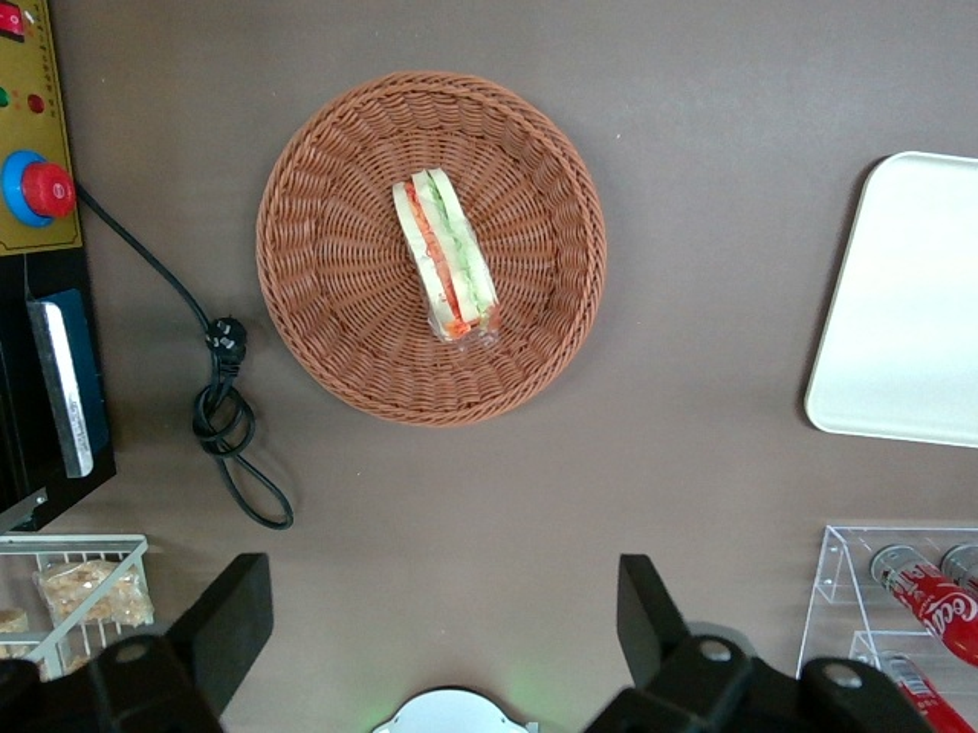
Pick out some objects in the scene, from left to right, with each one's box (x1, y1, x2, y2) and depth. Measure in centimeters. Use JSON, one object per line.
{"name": "white wire basket", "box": [0, 534, 148, 680], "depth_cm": 50.0}
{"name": "packaged bread", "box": [35, 559, 153, 626], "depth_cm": 60.0}
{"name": "brown wicker basket", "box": [257, 72, 605, 426], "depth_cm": 54.3}
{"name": "wrapped sandwich", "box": [393, 168, 498, 342], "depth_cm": 44.3}
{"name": "clear acrylic bin", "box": [798, 525, 978, 727], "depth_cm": 66.0}
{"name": "white tray", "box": [805, 153, 978, 447], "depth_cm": 57.2}
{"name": "red soda bottle", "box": [871, 545, 978, 666], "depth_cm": 55.0}
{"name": "red soda bottle", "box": [879, 652, 976, 733], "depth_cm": 55.0}

